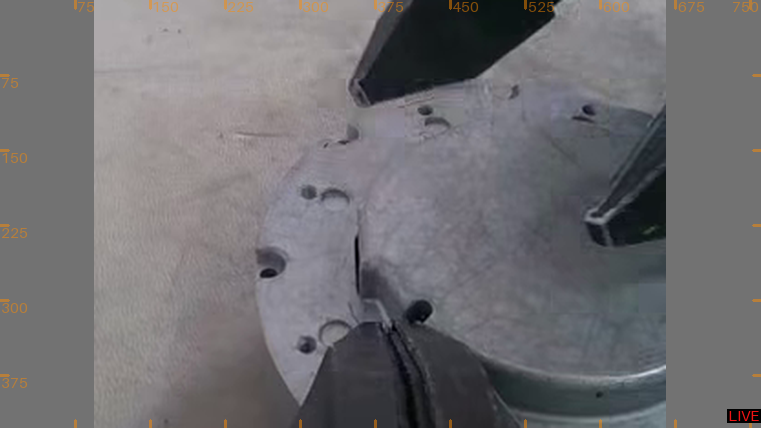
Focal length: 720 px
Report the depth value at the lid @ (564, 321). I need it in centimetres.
10.2 centimetres

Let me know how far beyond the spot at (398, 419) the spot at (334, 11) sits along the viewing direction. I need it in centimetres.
16.6 centimetres

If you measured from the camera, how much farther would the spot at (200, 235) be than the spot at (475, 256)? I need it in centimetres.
5.5 centimetres

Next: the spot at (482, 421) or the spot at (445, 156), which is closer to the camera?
the spot at (482, 421)

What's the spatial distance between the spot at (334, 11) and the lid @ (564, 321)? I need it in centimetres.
16.4 centimetres

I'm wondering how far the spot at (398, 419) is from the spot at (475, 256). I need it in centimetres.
4.1 centimetres

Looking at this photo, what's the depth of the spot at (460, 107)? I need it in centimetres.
14.3 centimetres

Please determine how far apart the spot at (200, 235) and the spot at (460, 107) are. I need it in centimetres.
6.6 centimetres

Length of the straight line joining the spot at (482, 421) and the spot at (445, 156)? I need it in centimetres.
6.1 centimetres

